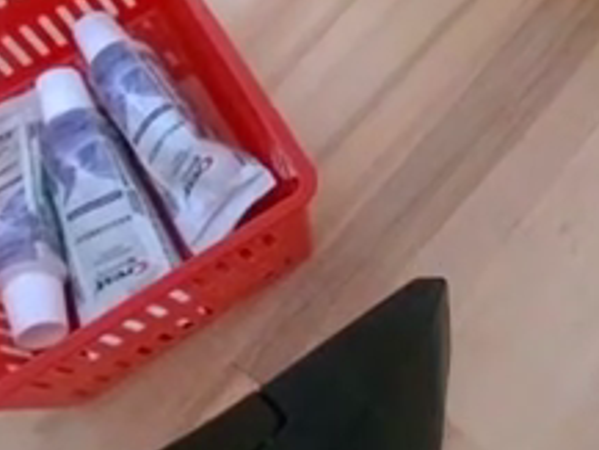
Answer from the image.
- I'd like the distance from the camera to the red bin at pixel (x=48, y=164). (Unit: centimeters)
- 32.0 cm.
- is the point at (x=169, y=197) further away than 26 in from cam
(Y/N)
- N.
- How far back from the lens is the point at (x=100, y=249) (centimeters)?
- 30.5 cm.
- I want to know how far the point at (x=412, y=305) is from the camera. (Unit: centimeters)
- 9.9 cm.
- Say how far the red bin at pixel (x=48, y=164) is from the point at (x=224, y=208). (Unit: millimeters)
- 64 mm.
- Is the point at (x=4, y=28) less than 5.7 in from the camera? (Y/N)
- N.
